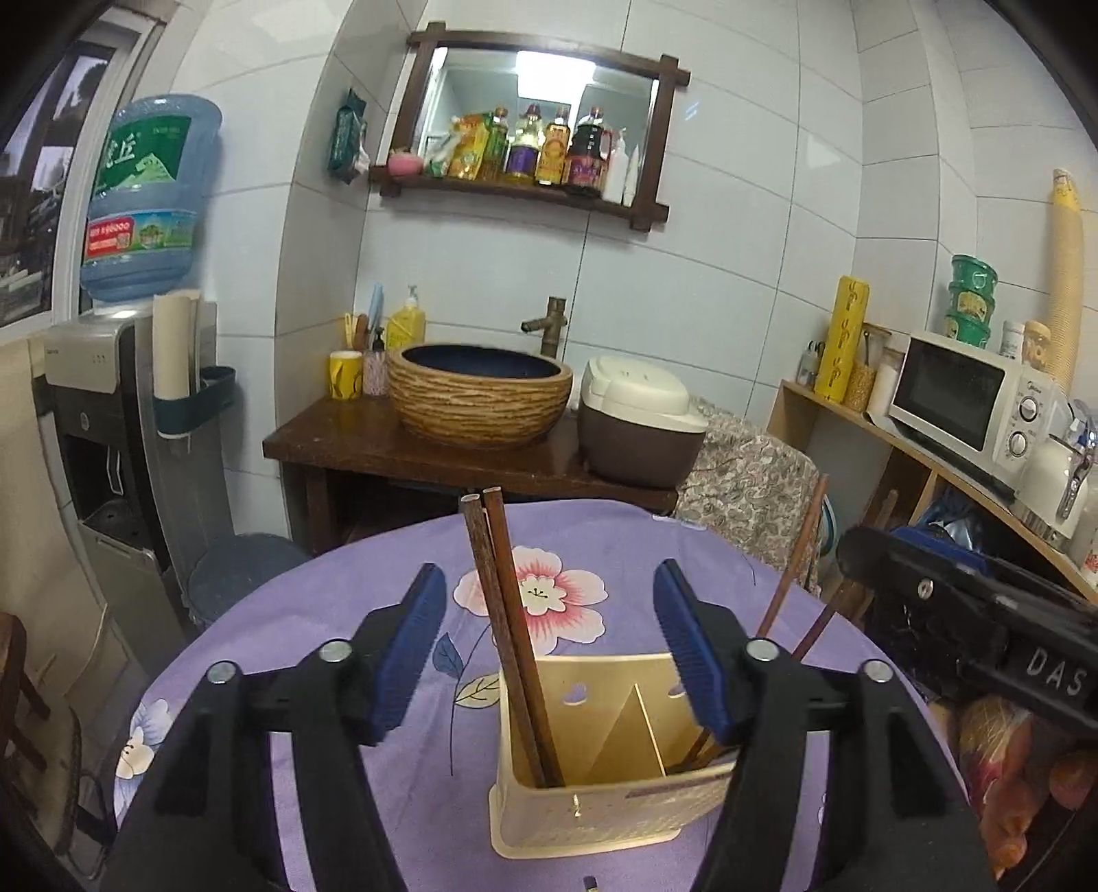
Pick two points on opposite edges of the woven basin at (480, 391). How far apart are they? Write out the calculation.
Real size ≈ 34.6 cm
Opposite edges: (386, 393), (567, 401)
Size in pixels = √((567 − 386)² + (401 − 393)²) = 181 px
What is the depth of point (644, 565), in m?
0.50
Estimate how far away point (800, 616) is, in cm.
43.9
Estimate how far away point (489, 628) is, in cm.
37.5
